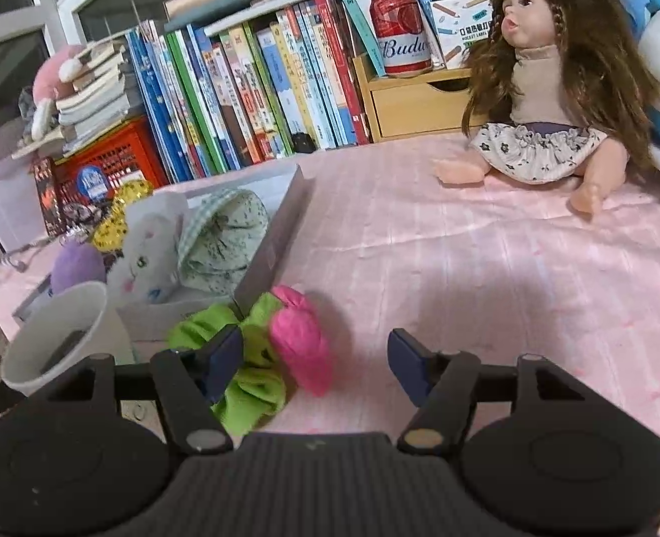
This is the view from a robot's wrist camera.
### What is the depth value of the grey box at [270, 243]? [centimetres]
29.0 centimetres.

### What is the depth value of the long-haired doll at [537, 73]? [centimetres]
27.5 centimetres.

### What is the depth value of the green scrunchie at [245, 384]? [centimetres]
17.8 centimetres.

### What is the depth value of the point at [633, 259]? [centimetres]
19.4 centimetres.

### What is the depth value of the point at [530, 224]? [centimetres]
25.8 centimetres.

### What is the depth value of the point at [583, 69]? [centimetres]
22.7 centimetres.

